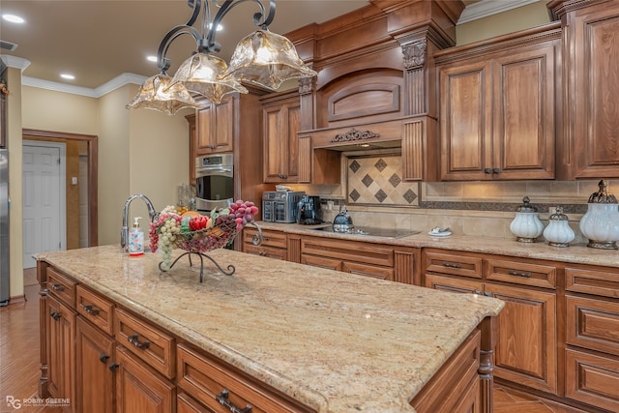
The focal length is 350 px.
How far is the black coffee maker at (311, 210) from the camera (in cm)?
376.0
